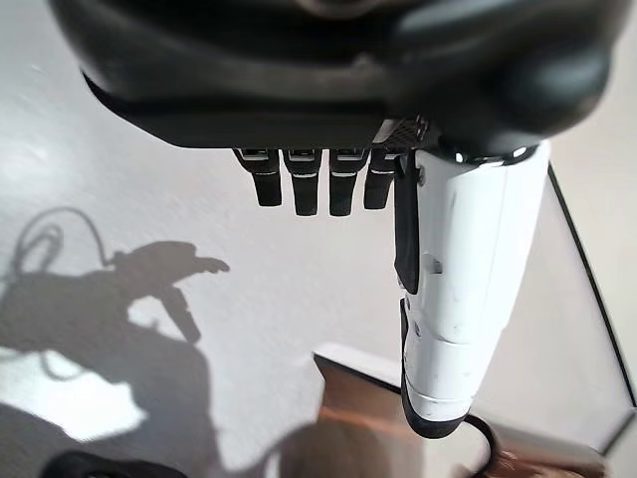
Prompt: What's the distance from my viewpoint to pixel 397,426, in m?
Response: 0.697

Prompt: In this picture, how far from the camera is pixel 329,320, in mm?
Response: 681

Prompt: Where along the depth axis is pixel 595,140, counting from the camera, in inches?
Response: 62.8

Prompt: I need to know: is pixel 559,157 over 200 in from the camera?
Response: no

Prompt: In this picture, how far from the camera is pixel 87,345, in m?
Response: 0.431

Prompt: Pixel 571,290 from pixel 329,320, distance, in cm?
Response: 138.6

